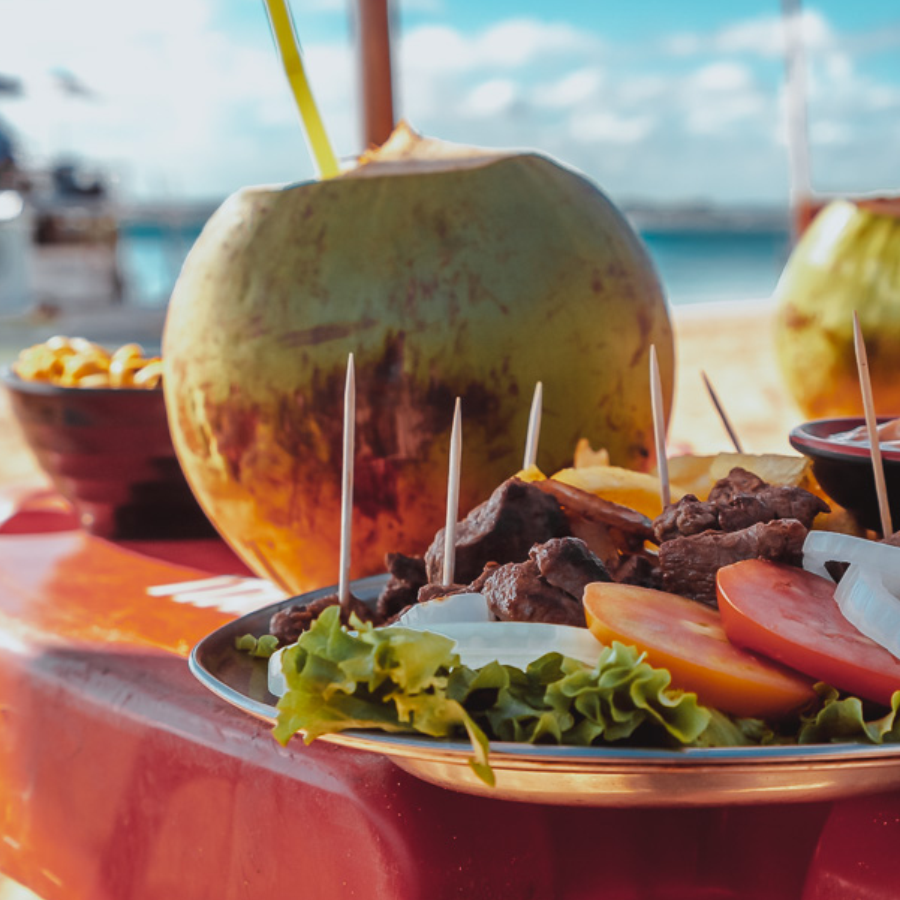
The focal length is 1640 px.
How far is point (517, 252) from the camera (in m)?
0.580
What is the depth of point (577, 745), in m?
0.364
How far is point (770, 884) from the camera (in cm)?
47.4
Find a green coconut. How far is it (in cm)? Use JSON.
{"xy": [414, 345], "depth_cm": 56.0}
